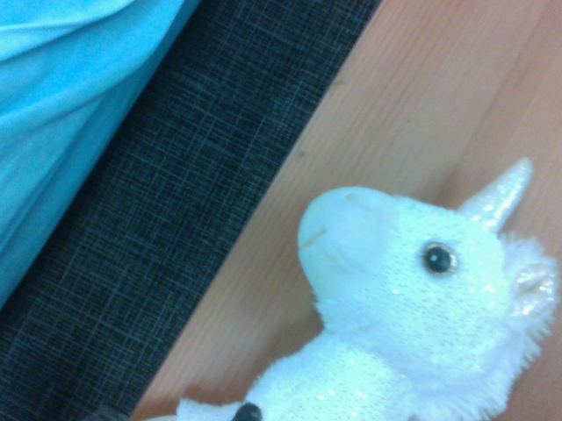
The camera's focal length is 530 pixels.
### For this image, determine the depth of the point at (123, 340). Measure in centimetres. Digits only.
64.1

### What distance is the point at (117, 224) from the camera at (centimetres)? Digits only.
65.3

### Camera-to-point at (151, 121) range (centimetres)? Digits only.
66.3

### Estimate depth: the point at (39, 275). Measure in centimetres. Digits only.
65.0

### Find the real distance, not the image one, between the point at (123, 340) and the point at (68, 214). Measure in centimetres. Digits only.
16.8

